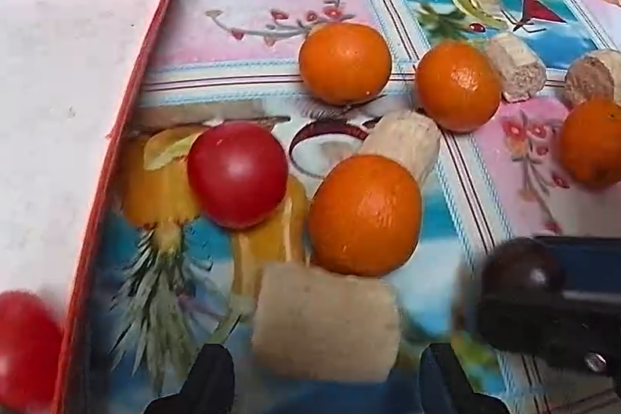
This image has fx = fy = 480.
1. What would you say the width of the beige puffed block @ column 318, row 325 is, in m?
Around 0.036 m
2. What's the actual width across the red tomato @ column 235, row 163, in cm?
Around 2.9 cm
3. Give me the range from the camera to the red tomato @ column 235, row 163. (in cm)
Around 13.6 cm
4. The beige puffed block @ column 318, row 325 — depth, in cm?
Around 11.5 cm
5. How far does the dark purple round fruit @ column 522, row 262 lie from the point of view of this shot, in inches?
Around 5.2 in
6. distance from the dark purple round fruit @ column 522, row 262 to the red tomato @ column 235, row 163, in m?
Around 0.088 m
